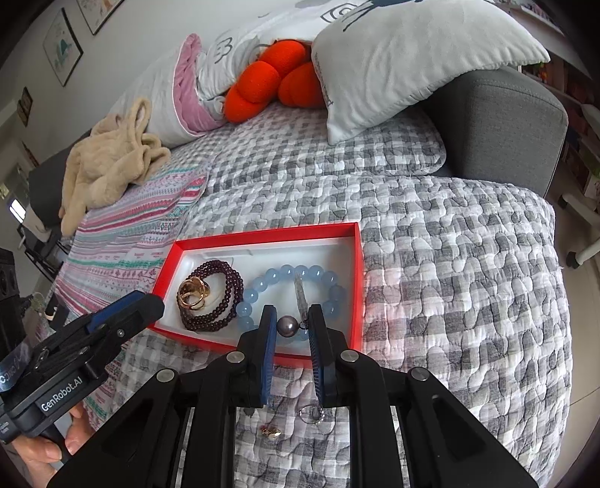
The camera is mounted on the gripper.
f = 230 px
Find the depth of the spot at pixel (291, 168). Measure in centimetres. ~36.5 cm
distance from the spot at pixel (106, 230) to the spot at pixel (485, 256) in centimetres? ~99.3 cm
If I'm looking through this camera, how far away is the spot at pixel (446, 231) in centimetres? ~19.4 cm
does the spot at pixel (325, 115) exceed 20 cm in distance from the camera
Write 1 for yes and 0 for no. 1
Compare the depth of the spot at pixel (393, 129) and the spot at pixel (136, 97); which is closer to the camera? the spot at pixel (393, 129)
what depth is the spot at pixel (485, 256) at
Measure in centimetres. ~16.3 cm
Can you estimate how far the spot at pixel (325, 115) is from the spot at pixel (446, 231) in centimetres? ~40.5 cm
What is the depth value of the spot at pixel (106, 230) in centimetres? ~62.7 cm
